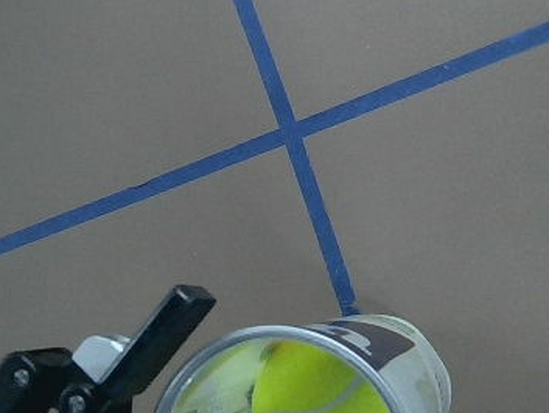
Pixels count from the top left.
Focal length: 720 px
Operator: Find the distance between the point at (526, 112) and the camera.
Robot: 390mm, roughly.
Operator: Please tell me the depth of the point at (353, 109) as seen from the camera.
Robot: About 408mm.
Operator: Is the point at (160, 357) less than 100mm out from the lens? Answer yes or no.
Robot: No
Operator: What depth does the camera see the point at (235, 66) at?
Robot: I'd say 424mm.
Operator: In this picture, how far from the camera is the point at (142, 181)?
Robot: Roughly 431mm from the viewpoint.
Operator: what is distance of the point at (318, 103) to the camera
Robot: That's 413mm.
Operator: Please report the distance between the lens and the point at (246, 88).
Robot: I'd estimate 422mm.
